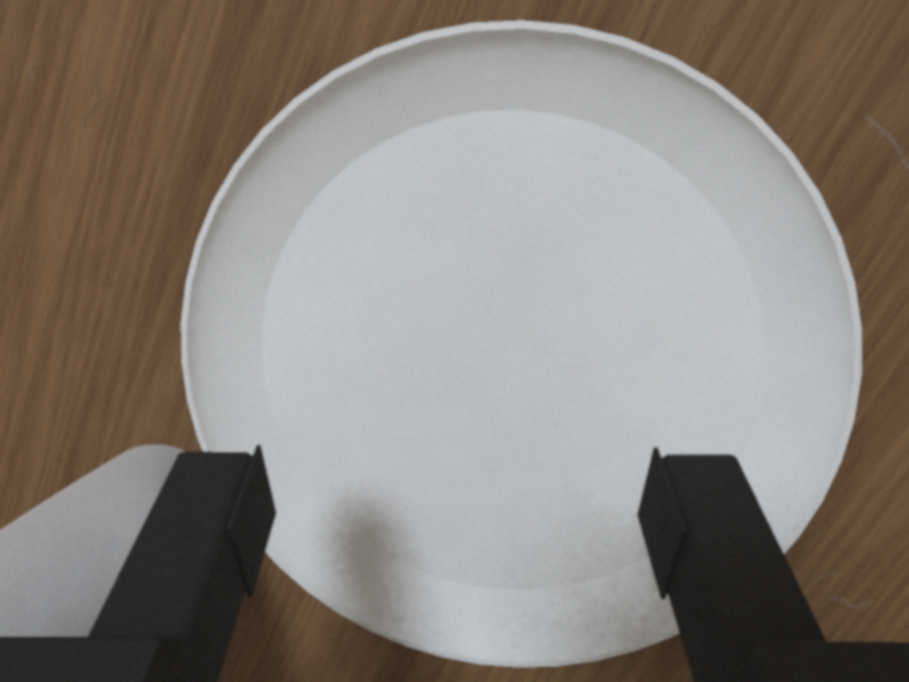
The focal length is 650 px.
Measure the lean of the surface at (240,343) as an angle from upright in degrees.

63 deg.

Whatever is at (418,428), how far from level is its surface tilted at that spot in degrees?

0 deg.

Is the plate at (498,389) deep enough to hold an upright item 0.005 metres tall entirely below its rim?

Yes.

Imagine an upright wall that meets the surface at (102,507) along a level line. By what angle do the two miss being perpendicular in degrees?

88 deg.

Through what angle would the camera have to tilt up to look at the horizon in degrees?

72 deg.

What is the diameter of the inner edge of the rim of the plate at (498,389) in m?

0.151 metres.

